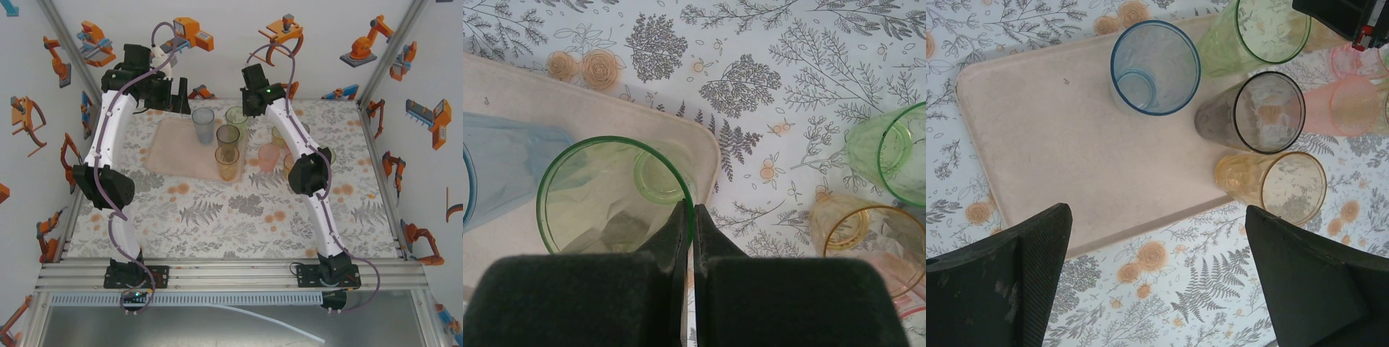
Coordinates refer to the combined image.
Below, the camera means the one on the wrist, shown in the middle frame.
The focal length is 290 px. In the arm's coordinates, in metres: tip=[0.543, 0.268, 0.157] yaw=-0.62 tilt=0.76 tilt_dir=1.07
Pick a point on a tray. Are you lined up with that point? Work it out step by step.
Tray: pixel (535, 94)
Spot straight below the gripper: (710, 176)
Offset right in the picture ≈ -0.179 m
Offset up in the picture ≈ 0.082 m
Picture right, in the arm's axes = (cos(yaw), sin(yaw)) = (cos(-0.62), sin(-0.62)) = (0.814, -0.581)
Picture up, in the arm's axes = (-sin(yaw), cos(yaw)) = (0.581, 0.814)
Move = offset right × picture right + offset up × picture up = -0.179 × (0.814, -0.581) + 0.082 × (0.581, 0.814) = (-0.098, 0.171) m
Goal = tip + move = (0.543, 0.268) + (-0.098, 0.171) = (0.445, 0.439) m
Length of the move = √((-0.098)² + 0.171²) = 0.197 m
Lined up (within 0.02 m)? 0.197 ≥ 0.02, so no
